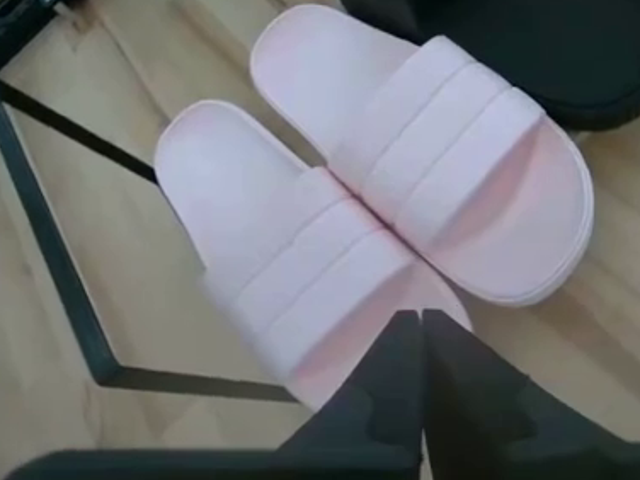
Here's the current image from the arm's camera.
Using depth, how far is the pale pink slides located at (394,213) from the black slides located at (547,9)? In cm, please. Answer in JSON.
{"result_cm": 14.3}
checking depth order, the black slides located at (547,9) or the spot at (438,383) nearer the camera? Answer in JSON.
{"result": "spot at (438,383)"}
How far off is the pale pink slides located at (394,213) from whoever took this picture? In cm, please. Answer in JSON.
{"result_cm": 27.1}
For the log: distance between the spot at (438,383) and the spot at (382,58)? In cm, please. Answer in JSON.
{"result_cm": 27.6}
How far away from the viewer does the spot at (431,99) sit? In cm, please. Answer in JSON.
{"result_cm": 26.9}
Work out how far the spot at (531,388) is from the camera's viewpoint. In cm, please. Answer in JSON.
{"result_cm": 7.0}
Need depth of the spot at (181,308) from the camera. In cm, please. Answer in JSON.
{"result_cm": 43.0}
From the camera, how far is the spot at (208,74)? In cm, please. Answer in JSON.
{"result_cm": 50.3}
